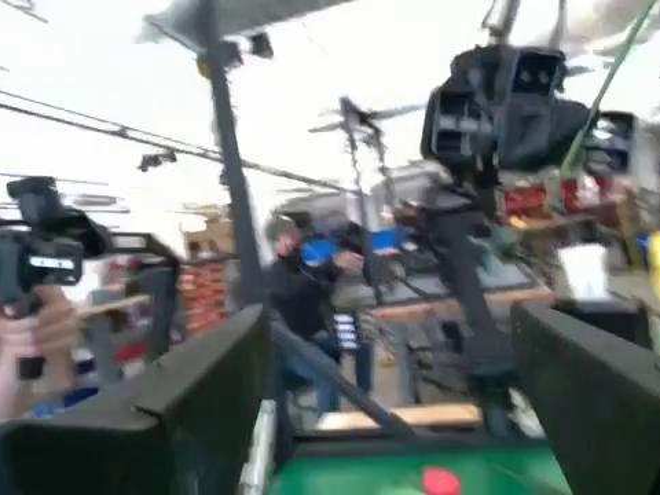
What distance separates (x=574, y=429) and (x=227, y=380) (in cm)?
6.4

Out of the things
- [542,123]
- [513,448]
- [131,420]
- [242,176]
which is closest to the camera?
[131,420]

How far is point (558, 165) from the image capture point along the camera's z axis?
370 millimetres

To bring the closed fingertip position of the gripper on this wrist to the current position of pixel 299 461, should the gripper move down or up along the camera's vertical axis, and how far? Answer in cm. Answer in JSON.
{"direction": "down", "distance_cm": 35.0}

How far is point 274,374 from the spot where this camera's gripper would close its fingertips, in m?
0.721

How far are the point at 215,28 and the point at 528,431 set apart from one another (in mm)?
863

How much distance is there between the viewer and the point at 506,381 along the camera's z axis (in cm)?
65.3

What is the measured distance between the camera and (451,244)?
27.67 inches

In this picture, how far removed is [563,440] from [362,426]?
2.657 feet

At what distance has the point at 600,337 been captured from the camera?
0.077 meters

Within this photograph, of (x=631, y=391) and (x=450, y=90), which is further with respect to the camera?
(x=450, y=90)

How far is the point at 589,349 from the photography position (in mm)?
76

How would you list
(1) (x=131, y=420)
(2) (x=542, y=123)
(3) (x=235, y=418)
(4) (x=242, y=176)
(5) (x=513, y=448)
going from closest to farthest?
(1) (x=131, y=420)
(3) (x=235, y=418)
(2) (x=542, y=123)
(5) (x=513, y=448)
(4) (x=242, y=176)

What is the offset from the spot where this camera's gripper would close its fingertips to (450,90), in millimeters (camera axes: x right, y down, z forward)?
(88, -151, 264)

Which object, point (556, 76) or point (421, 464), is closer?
point (556, 76)

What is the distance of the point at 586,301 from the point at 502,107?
2.551 metres

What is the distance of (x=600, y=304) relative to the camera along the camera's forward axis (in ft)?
7.871

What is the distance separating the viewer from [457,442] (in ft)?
2.266

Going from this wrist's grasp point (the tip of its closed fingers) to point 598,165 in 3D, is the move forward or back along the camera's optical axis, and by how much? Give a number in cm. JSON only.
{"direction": "forward", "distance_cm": 26.2}

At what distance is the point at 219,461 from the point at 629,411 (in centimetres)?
6.6

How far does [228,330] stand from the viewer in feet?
0.277

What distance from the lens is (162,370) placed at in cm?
6.9

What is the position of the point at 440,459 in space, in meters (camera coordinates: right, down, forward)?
(0.170, 0.324, 0.672)

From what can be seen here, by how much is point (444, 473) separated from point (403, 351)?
156.8 cm

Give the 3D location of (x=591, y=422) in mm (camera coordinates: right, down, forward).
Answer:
(46, 31, 76)

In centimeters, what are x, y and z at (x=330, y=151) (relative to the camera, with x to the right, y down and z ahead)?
(1.2, -93.5, 435.3)

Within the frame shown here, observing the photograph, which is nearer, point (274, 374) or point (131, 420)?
point (131, 420)
